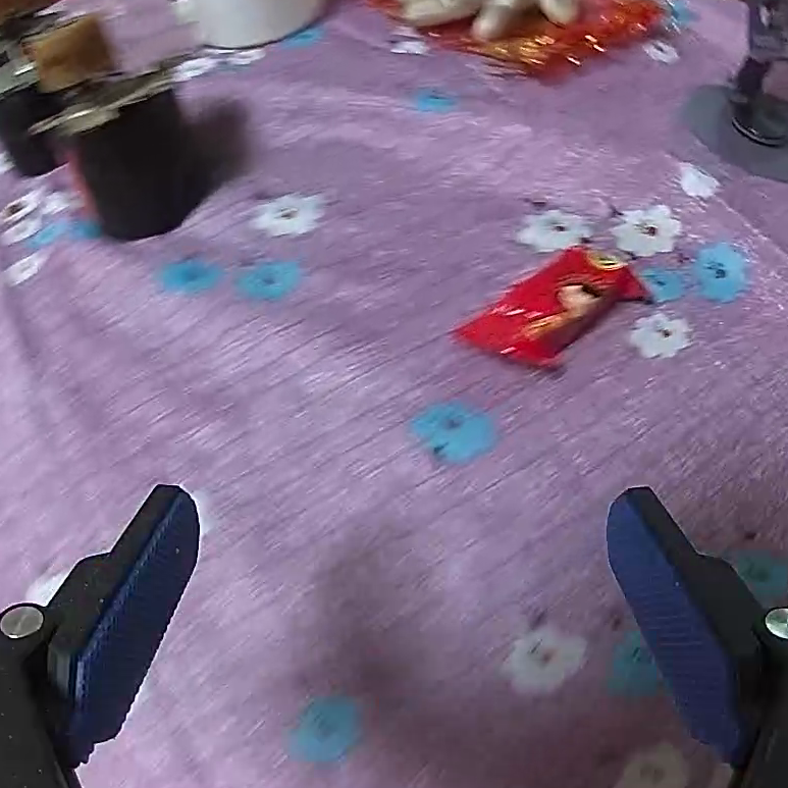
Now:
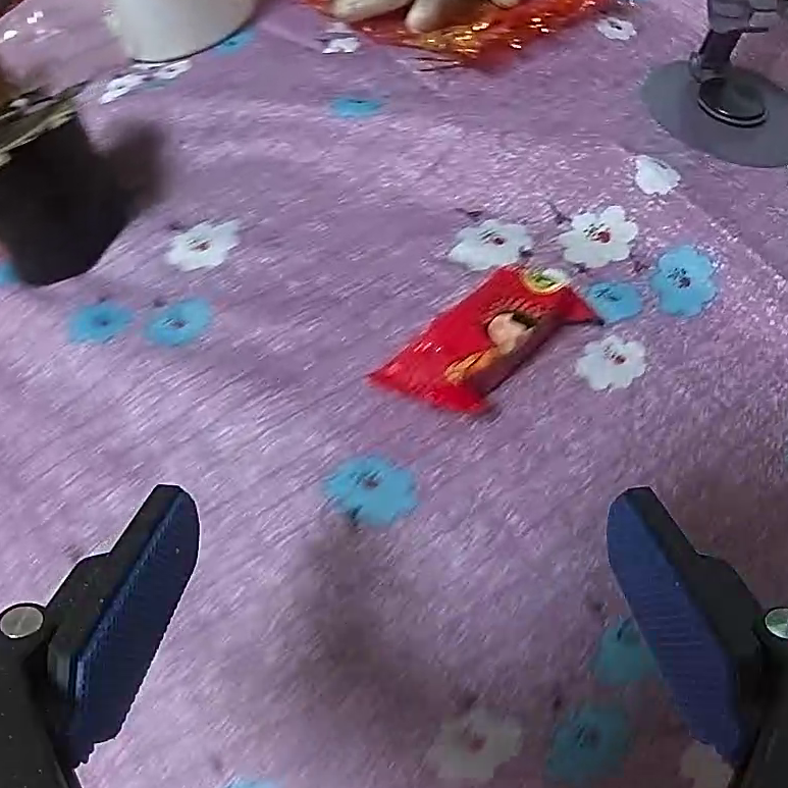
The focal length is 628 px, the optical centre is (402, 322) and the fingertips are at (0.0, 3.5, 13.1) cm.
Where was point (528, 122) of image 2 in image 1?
[586, 128]
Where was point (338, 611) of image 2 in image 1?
[421, 538]
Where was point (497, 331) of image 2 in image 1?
[567, 298]
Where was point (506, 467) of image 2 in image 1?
[571, 417]
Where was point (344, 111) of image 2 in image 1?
[423, 105]
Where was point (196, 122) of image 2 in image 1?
[281, 104]
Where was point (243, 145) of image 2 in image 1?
[326, 128]
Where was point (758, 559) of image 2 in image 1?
[781, 514]
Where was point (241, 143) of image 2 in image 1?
[324, 126]
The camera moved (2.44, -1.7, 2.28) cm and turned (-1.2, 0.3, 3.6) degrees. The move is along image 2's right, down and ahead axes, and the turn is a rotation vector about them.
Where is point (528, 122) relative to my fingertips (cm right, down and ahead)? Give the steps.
Match in image 1: (586, 128)
Lens distortion: too large to triangulate
Estimated depth ~ 23.1 cm
Right of the camera ~ 4.9 cm
Down from the camera ~ -7.7 cm
From the fingertips = (right, down, depth) - fingertips = (4.9, -7.7, 23.1) - (0.0, 3.5, 13.1) = (4.9, -11.2, 10.0) cm
Between the fingers? no
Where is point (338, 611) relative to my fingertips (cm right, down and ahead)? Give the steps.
Match in image 1: (421, 538)
Lens distortion: too large to triangulate
Estimated depth ~ 14.5 cm
Right of the camera ~ -1.6 cm
Down from the camera ~ 7.2 cm
From the fingertips = (right, down, depth) - fingertips = (-1.6, 7.2, 14.5) - (0.0, 3.5, 13.1) = (-1.6, 3.7, 1.4) cm
Between the fingers? no
